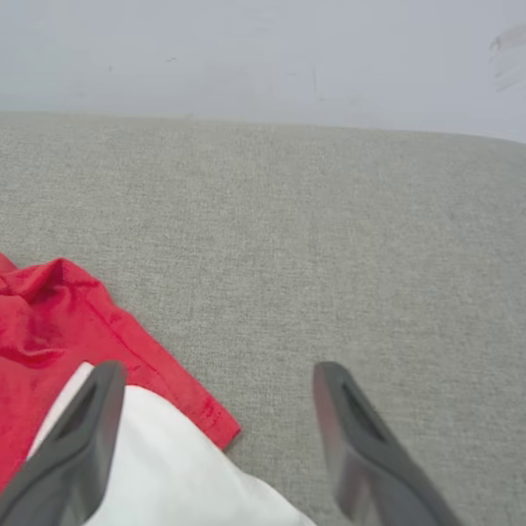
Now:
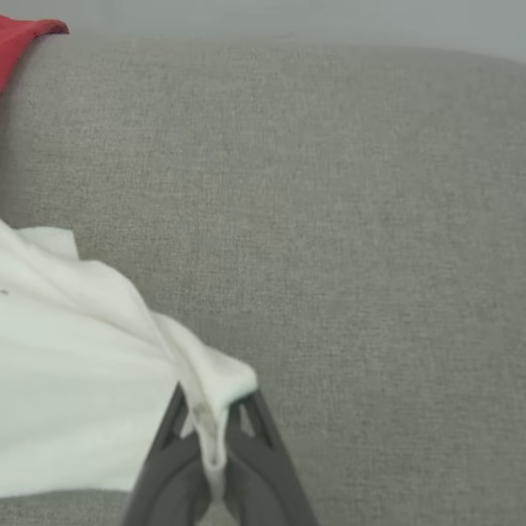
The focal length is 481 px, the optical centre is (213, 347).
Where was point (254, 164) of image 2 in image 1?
[348, 183]
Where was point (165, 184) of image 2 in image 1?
[285, 191]
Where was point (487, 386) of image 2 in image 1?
out of view
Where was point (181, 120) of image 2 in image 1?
[289, 158]
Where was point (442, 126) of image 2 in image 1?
[480, 170]
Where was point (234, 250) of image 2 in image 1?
[345, 229]
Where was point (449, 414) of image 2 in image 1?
out of view
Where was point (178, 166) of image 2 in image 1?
[292, 182]
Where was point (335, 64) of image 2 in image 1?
[392, 135]
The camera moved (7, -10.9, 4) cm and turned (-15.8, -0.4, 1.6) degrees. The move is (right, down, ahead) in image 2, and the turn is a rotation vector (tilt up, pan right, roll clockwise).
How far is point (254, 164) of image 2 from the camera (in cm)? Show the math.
Match in image 1: (348, 183)
Lens distortion: small
Without the rotation = (348, 183) rotated by (15.8, 0.4, -1.6) degrees = (365, 10)
Shift in y = 10 - 164 = -154 px
Pixels from centre = 10 - 347 = -337 px
Depth = (focal length × move down - pixels from centre × move ahead) / shift = (481 × (-10.9) - (-337) × 4) / (-154) = (-5242.9 - (-1348)) / (-154) = -3894.9 / (-154) = 25.3 cm
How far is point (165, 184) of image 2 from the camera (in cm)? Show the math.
Match in image 1: (285, 191)
Lens distortion: small
Without the rotation = (285, 191) rotated by (15.8, 0.4, -1.6) degrees = (292, 23)
Shift in y = 23 - 184 = -161 px
Pixels from centre = 23 - 347 = -324 px
Depth = (focal length × move down - pixels from centre × move ahead) / shift = (481 × (-10.9) - (-324) × 4) / (-161) = (-5242.9 - (-1296)) / (-161) = -3946.9 / (-161) = 24.5 cm
